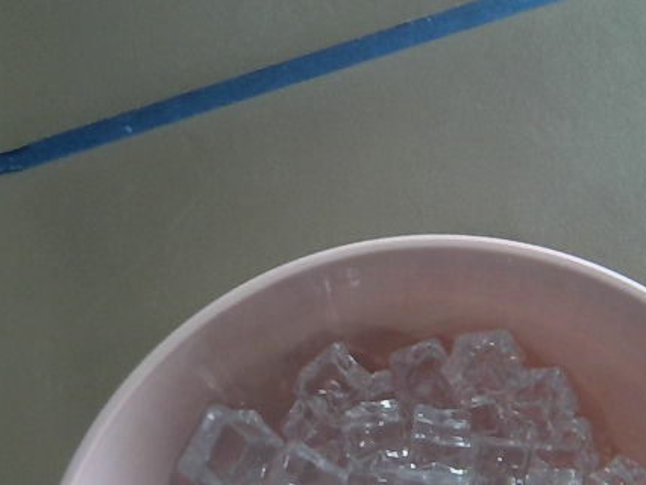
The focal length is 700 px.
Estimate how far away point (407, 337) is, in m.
0.228
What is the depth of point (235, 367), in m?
0.210
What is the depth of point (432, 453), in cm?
22.6
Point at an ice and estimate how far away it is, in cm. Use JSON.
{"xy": [232, 444], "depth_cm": 22.7}
